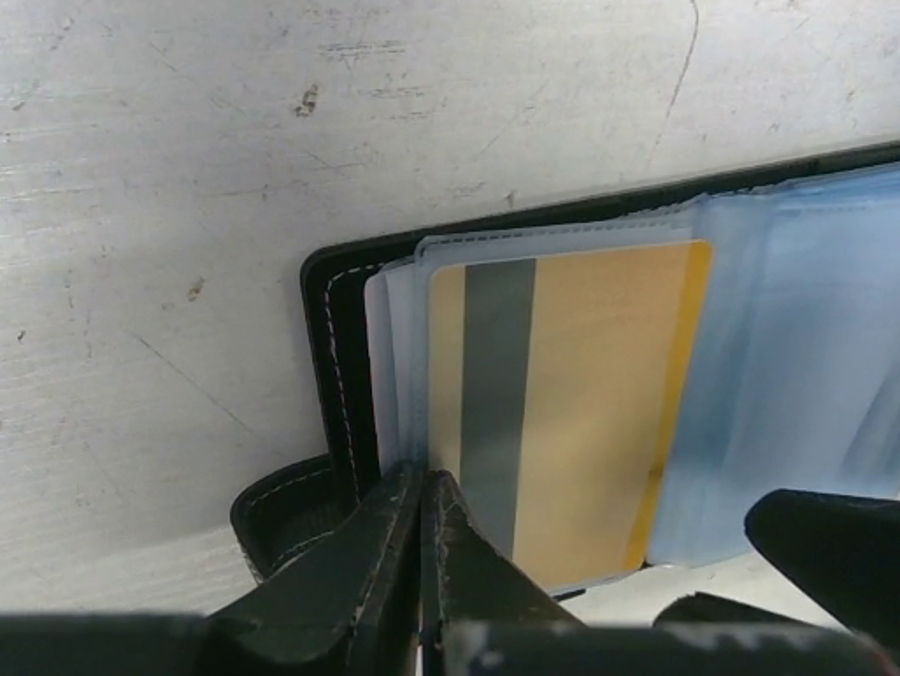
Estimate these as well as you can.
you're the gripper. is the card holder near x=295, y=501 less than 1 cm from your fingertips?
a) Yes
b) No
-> b)
